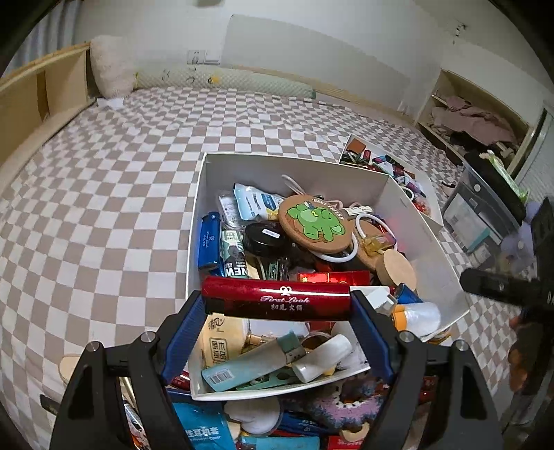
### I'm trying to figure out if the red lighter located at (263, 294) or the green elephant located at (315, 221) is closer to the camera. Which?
red lighter

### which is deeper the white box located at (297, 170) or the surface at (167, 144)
surface at (167, 144)

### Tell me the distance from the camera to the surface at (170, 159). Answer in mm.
397

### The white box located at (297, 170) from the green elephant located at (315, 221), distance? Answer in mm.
87

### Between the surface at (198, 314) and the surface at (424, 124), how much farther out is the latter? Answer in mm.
1042

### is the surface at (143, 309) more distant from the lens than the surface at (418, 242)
No

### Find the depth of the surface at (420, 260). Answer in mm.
264

